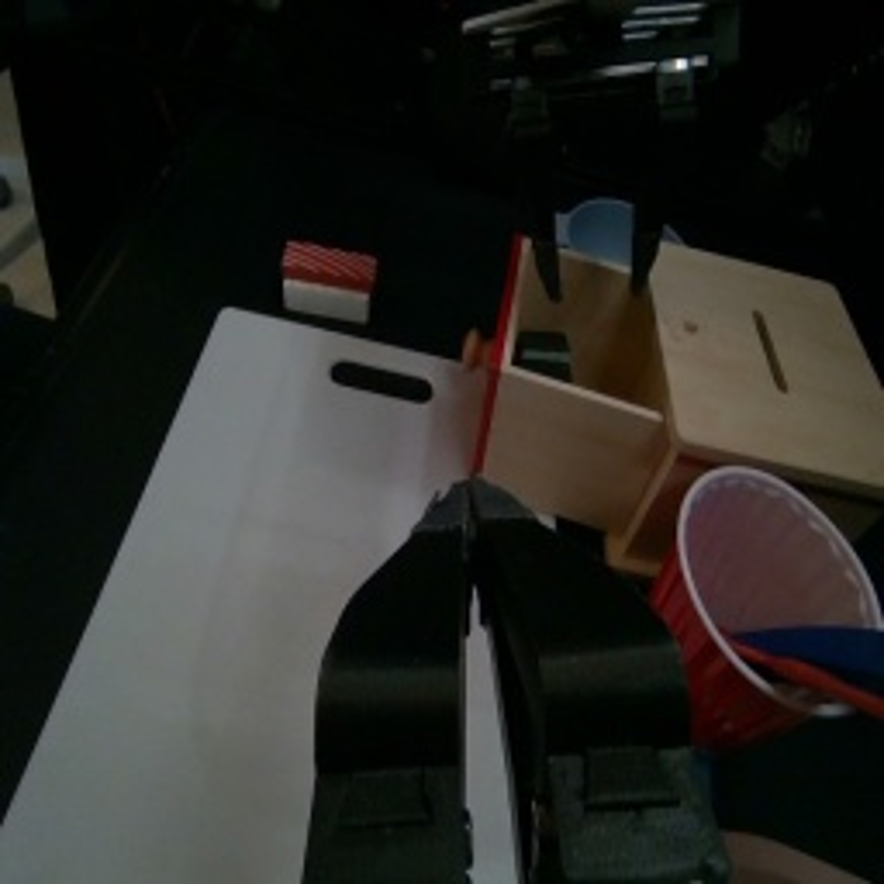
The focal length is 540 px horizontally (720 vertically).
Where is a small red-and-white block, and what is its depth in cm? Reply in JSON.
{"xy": [319, 281], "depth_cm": 39.8}
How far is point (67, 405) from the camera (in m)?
0.333
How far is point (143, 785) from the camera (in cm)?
23.5
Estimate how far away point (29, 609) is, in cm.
26.6
